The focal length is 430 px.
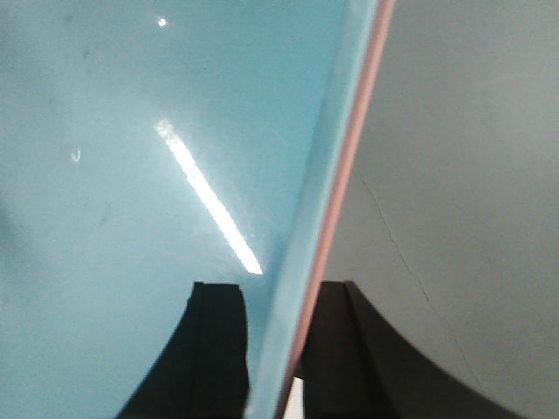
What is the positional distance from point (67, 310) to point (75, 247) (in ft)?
0.091

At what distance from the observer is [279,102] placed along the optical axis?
165mm

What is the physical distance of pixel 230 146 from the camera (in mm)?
168

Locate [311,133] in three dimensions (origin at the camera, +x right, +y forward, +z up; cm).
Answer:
(1.2, 15.9, 2.3)

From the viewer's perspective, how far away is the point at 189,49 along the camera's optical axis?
0.166 metres

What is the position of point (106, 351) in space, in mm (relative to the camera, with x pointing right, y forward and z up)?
(-74, 186, -67)

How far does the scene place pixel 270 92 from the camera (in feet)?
0.543

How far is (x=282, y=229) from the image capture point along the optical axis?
15.8 centimetres

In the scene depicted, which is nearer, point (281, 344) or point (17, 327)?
point (281, 344)

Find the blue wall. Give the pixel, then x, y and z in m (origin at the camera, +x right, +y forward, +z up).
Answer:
[314, 210], at (0.015, 0.178, -0.007)

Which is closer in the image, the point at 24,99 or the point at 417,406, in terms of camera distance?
the point at 417,406

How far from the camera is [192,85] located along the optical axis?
0.168 meters

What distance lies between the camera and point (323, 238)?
2.094 feet

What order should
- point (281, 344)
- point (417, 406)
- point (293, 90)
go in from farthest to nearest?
point (293, 90), point (281, 344), point (417, 406)

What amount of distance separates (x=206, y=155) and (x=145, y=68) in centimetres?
4.1

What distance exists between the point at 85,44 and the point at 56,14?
17 millimetres

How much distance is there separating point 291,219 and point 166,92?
0.071 metres

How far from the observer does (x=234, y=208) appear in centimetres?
16.7
